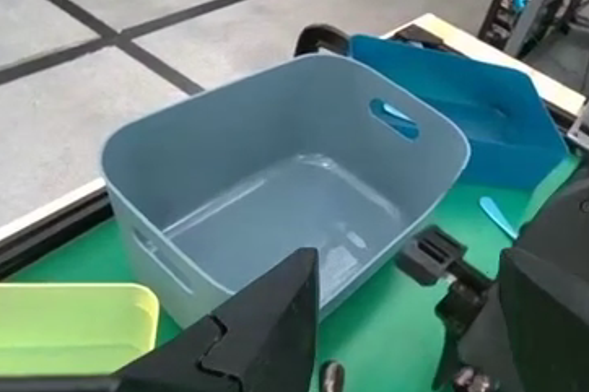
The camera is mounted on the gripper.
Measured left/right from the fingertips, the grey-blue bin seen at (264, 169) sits 11.0 centimeters left.
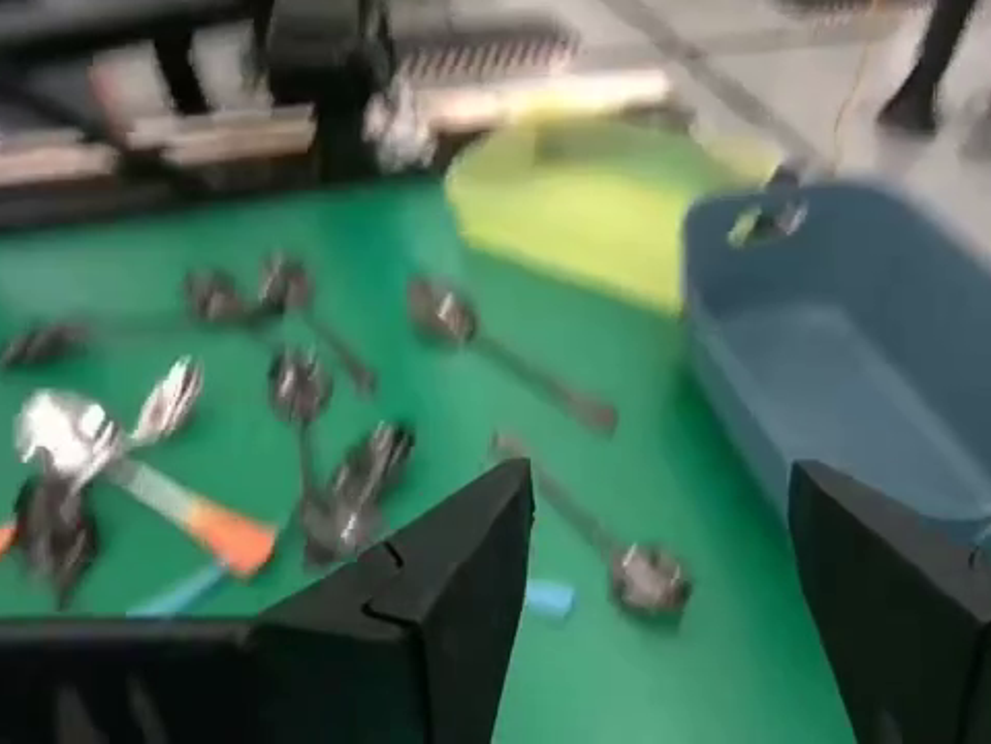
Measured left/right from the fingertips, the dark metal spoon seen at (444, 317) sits 12.9 centimeters left.
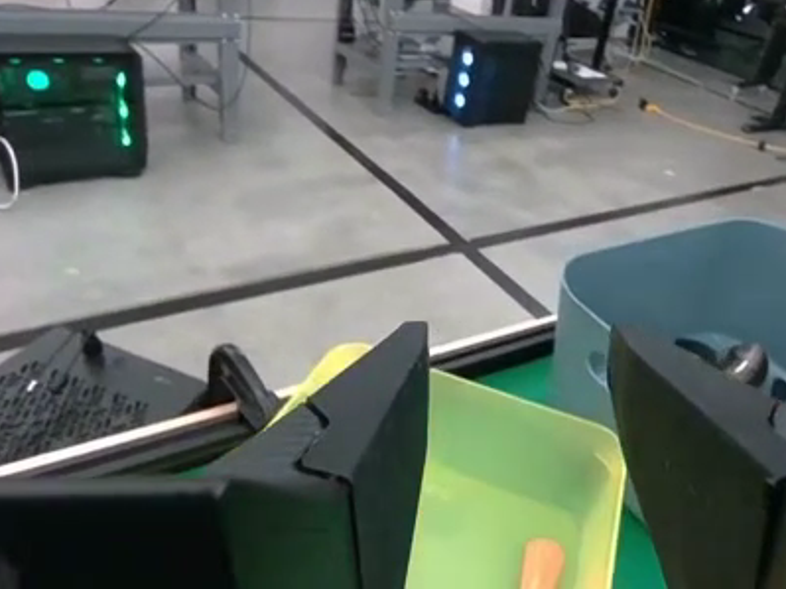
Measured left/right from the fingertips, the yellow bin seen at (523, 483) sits 2.7 centimeters right.
